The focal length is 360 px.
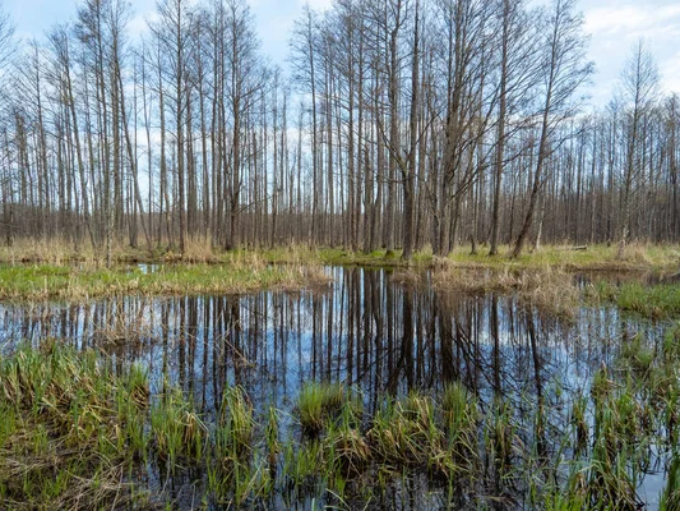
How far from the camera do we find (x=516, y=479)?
7.84ft

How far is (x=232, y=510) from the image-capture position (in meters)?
2.13

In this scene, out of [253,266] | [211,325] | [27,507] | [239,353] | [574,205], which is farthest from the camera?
[574,205]

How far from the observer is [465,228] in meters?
30.9

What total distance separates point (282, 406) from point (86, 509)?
1.62m

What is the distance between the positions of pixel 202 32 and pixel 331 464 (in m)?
21.9

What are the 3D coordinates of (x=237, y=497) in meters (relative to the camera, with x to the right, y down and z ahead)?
(-0.60, 1.42, 2.16)

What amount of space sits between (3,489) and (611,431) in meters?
3.97

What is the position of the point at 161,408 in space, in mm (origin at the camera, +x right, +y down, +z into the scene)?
(-1408, 1209, 2941)

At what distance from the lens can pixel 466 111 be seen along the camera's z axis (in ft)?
41.8

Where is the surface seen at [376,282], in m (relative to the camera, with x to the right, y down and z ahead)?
(1.25, 0.92, 12.07)

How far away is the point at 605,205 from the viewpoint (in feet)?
130

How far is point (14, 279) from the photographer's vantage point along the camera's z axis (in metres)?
9.53

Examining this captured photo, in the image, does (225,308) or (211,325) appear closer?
(211,325)

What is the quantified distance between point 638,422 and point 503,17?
14.0 meters

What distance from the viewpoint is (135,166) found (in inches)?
900

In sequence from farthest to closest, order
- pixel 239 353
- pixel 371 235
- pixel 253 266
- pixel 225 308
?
1. pixel 371 235
2. pixel 253 266
3. pixel 225 308
4. pixel 239 353

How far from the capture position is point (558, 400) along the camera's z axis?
11.3 feet

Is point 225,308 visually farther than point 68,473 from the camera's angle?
Yes

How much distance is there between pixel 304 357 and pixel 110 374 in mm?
2228

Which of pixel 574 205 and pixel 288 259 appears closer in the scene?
pixel 288 259

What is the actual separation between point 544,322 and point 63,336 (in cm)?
800

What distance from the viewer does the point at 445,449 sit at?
268cm
